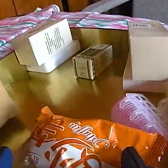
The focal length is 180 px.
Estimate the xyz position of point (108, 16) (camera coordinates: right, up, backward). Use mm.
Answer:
(78, 210, -542)

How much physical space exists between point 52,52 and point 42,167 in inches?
8.76

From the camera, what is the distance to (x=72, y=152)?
0.366 ft

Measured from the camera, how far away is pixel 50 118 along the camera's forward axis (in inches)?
5.32

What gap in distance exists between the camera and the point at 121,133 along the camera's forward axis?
131 millimetres

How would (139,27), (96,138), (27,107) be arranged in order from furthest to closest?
(27,107)
(139,27)
(96,138)

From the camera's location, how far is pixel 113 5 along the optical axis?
84.6 cm

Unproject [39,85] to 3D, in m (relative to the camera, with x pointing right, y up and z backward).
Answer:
(-0.069, -0.002, -0.284)

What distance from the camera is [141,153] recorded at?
0.402 ft

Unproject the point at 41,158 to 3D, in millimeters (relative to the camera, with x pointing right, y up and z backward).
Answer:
(-28, -50, -113)

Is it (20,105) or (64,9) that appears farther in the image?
(64,9)

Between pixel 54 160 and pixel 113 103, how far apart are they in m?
0.130

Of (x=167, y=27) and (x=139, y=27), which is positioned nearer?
(x=139, y=27)

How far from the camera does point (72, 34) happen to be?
0.354m

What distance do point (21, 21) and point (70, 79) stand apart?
0.494m

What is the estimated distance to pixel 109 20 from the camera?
1.677ft

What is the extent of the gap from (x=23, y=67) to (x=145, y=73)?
219mm

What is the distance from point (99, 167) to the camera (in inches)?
4.48

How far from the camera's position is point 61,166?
0.106 m

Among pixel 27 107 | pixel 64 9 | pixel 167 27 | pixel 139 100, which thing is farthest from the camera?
pixel 64 9

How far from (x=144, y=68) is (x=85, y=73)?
0.094 m

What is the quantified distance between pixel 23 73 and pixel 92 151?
24.7 centimetres
